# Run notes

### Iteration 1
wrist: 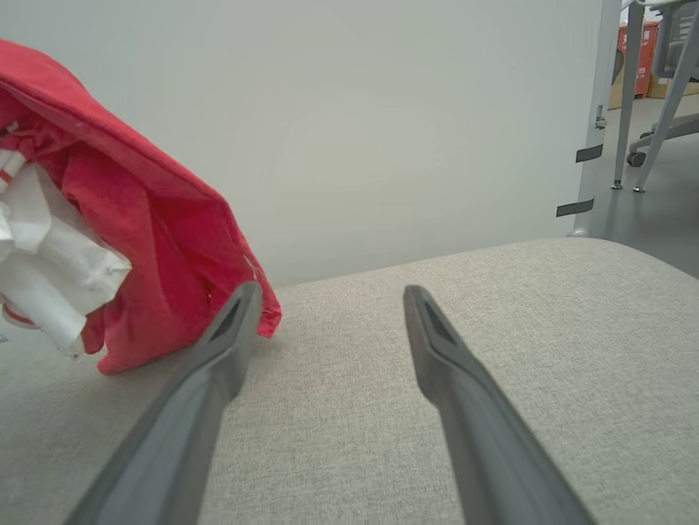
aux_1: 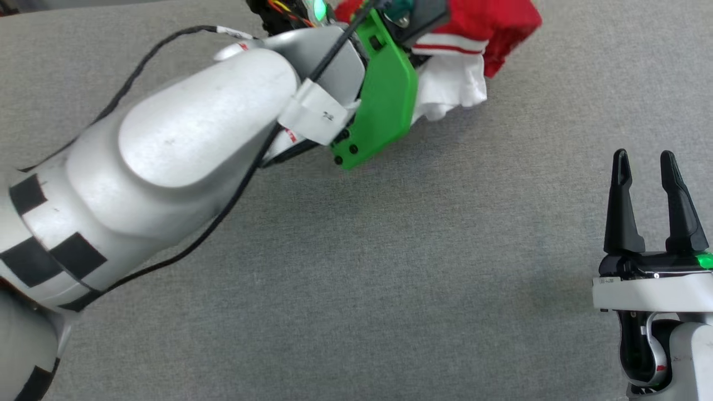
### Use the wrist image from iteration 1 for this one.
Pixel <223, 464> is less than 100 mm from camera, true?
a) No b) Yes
a)


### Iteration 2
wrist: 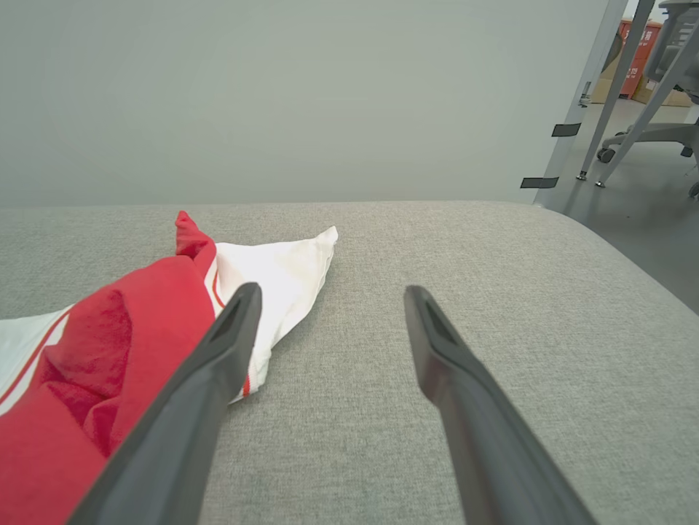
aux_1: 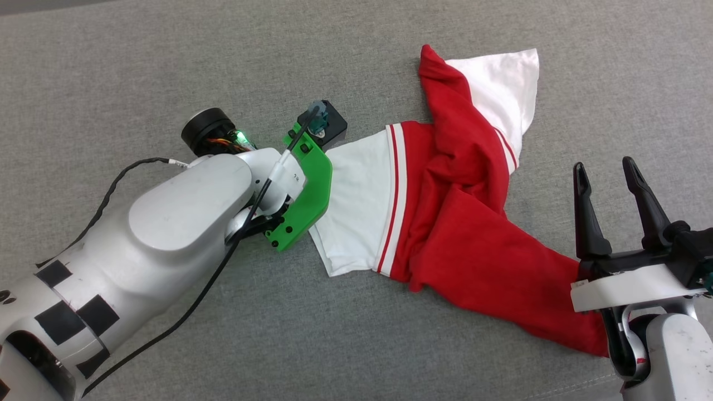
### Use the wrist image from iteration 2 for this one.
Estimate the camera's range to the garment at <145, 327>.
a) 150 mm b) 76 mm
a)

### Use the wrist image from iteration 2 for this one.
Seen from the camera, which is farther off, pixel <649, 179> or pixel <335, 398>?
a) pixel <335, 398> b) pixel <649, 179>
b)

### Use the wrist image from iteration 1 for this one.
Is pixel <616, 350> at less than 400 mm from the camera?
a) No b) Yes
b)

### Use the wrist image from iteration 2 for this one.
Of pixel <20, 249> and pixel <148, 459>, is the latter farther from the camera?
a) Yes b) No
b)

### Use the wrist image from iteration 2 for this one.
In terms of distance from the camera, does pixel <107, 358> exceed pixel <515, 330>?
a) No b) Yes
a)

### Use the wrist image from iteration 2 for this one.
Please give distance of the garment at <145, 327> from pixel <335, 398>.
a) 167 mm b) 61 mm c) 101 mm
c)

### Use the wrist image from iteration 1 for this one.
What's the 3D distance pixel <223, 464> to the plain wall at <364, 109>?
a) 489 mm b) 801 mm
a)

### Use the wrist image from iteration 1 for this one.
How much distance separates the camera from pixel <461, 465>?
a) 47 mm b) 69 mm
b)

